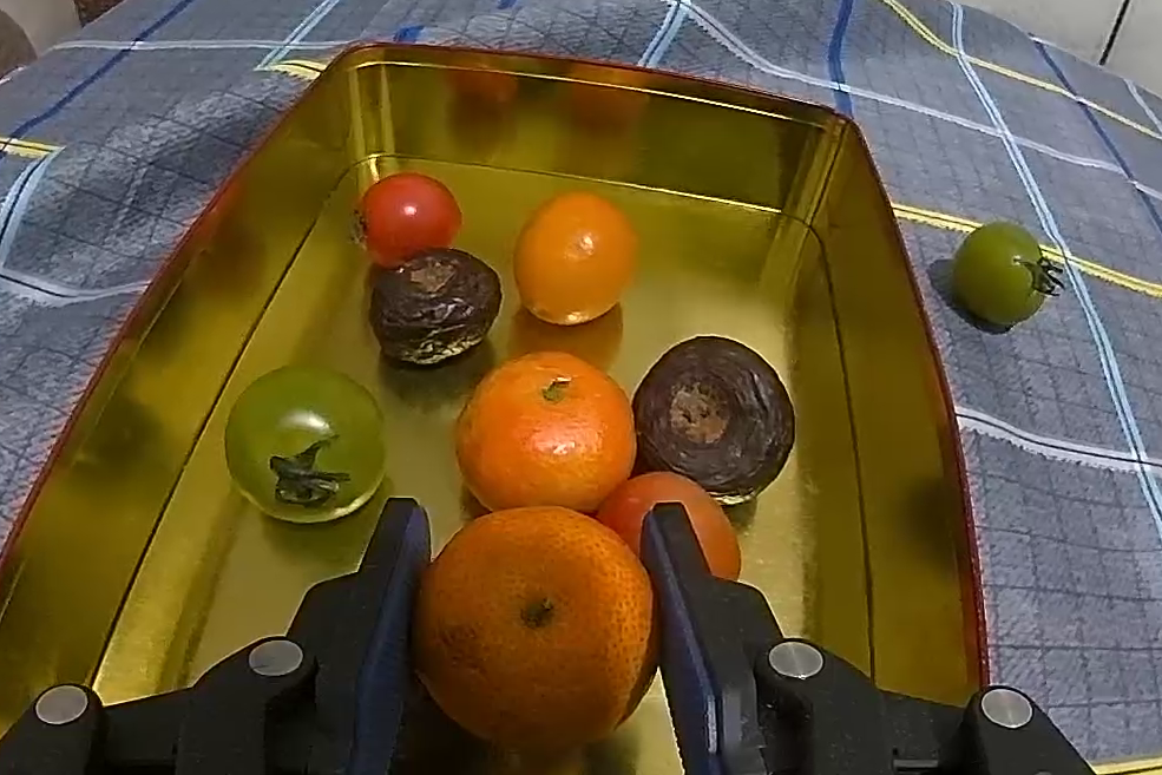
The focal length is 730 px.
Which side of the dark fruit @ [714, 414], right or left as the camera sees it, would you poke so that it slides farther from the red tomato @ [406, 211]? left
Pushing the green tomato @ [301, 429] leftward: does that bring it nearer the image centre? no
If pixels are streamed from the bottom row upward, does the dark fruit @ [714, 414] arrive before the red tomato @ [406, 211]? yes
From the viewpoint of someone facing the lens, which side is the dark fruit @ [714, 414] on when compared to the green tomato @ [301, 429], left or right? left
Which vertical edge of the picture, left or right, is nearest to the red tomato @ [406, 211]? left
